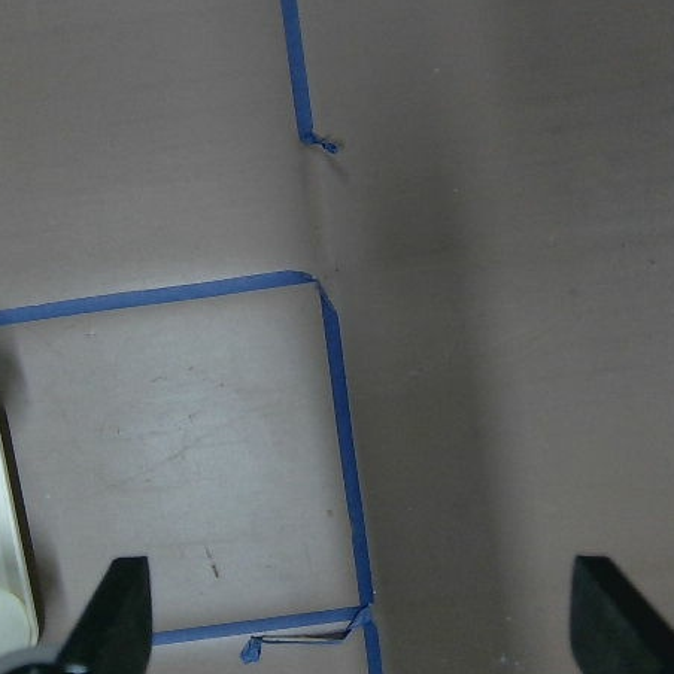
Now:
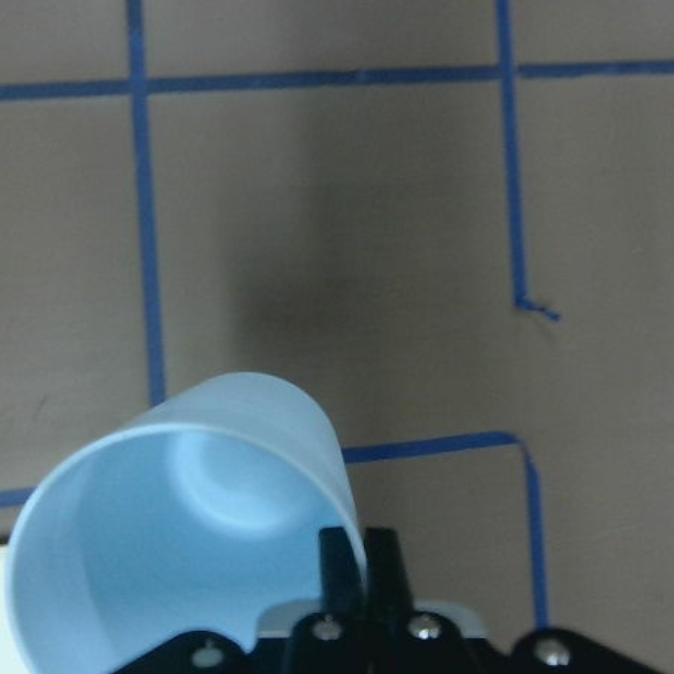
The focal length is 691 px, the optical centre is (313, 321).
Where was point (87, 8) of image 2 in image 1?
out of view
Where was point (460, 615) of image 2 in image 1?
on the gripper
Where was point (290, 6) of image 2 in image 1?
out of view
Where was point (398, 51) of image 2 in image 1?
out of view
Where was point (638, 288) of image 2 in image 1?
[446, 110]
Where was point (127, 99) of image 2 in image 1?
out of view
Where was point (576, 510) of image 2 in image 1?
[377, 349]
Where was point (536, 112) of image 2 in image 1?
out of view
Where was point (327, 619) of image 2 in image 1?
on the gripper
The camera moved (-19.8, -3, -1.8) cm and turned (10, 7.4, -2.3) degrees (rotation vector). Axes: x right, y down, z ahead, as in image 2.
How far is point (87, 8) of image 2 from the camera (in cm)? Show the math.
In image 1: out of view, so can't triangulate
Depth ≈ 43.3 cm
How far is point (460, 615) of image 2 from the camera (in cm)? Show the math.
In image 1: it moves with the camera, so can't triangulate
Depth ≈ 12.7 cm
